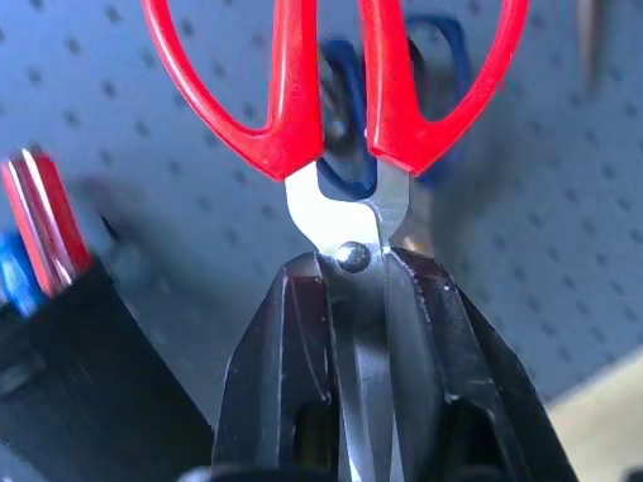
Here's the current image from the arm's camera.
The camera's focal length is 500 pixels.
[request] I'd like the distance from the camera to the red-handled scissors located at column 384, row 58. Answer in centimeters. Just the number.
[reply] 9
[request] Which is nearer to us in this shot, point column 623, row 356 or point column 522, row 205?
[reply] point column 522, row 205
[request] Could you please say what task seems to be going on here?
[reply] The gripper seems to be holding a pair of scissors by the blades, perhaps to take them from or hang them on the pegboard.
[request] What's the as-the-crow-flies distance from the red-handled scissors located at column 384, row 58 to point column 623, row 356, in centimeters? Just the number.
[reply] 32
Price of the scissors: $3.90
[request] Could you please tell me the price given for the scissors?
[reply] $3.90
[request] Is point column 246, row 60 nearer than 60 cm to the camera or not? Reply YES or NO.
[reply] YES.
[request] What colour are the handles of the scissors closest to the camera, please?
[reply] The handles are red.
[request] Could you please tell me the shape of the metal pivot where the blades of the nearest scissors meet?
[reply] The pivot is round.
